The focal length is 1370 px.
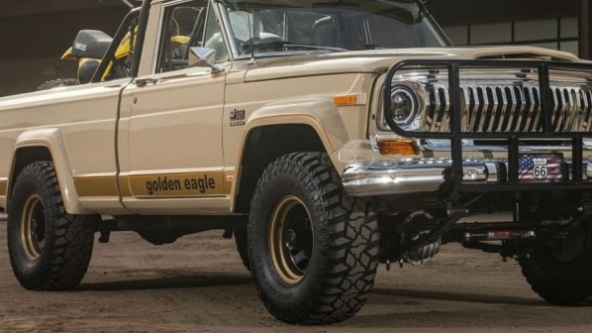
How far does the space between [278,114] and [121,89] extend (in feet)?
7.45

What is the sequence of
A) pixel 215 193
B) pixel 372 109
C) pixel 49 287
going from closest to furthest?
pixel 372 109
pixel 215 193
pixel 49 287

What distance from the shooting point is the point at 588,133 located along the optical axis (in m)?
8.00

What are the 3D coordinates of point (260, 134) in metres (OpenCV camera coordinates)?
(-0.22, -0.20, 8.39)

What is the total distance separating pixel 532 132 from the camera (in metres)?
7.85

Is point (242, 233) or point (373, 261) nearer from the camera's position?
point (373, 261)

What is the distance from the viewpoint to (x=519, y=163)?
7.71m

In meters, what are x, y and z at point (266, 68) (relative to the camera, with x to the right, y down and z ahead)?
(-0.18, -0.60, 8.36)

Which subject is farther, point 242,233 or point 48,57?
point 48,57

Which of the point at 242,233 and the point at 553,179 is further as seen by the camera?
the point at 242,233

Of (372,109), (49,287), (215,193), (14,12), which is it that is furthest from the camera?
(14,12)

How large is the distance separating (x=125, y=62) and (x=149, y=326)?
3.23 metres

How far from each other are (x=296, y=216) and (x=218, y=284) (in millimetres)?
3246

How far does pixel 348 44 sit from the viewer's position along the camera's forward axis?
9.30 metres

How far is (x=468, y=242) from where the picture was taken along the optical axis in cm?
837

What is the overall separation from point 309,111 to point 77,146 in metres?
3.13

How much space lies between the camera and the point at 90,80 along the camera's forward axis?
11.2 meters

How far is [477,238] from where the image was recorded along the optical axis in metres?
8.10

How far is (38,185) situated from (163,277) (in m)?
1.90

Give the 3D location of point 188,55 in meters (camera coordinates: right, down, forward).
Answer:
(-0.70, -0.72, 8.92)

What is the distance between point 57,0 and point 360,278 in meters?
23.2

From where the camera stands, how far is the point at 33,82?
1244 inches

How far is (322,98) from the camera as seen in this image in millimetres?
7736
